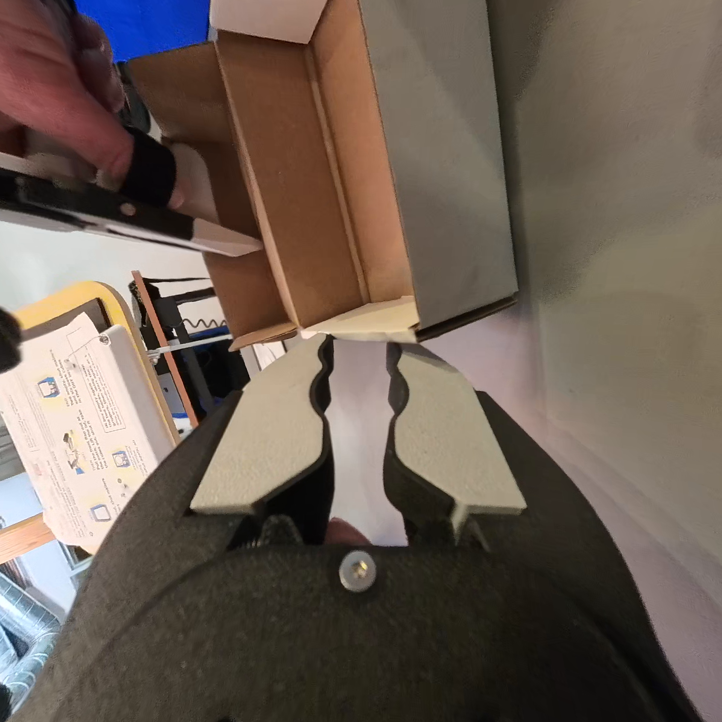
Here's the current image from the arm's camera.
Input: Need to know if the point at (661, 398) is further from the camera than the point at (228, 479). (yes/no)
Output: yes
Input: how far behind the blue bin located at (156, 23), depth-wise, is the yellow-rimmed board located at (78, 410), in cm?
Output: approximately 12.7cm
Input: Now find how far the open mailer box located at (332, 176) is from the point at (472, 112). (Unit: cm)
Output: approximately 10.3cm
Input: Give me the range from the camera to the open mailer box located at (332, 176). (Unit: cm)
Output: approximately 17.8cm
Input: how far between the yellow-rimmed board located at (78, 410) and the blue bin located at (156, 23)
(Unit: cm)
Output: approximately 41.0cm
Input: Which has the larger distance to the camera, the point at (546, 59) or the point at (175, 113)?
Output: the point at (175, 113)
Input: Tell me: the point at (513, 161) or the point at (319, 197), which is nearer the camera?
Output: the point at (513, 161)
Input: How far does the point at (472, 112) lie from the point of view of this shot, in cm?
Output: approximately 9.5cm
